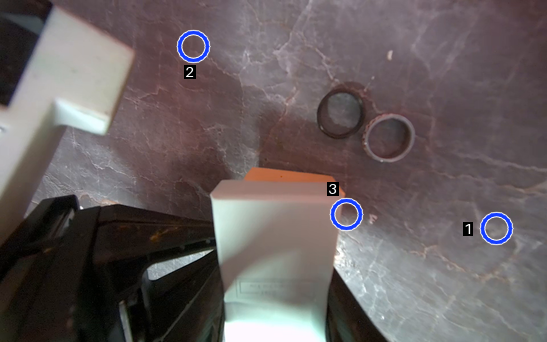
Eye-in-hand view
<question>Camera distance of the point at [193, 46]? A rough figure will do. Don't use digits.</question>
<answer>Four inches.</answer>
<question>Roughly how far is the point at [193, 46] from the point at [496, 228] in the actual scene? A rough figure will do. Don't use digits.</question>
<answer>Seven inches.</answer>
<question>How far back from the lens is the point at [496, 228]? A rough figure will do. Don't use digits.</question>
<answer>Four inches.</answer>
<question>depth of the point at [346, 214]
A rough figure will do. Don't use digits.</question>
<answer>Five inches.</answer>
